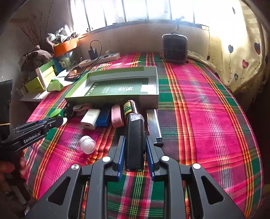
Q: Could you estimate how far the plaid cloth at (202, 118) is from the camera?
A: It's about 7.2 in away.
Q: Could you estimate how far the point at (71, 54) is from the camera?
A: It's about 21.9 in away.
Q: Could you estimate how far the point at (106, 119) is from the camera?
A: It's about 7.6 in away.
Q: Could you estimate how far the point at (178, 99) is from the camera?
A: It's about 9.0 in away.
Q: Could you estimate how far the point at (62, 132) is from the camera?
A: It's about 7.8 in away.
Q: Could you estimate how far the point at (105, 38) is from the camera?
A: It's about 21.8 in away.
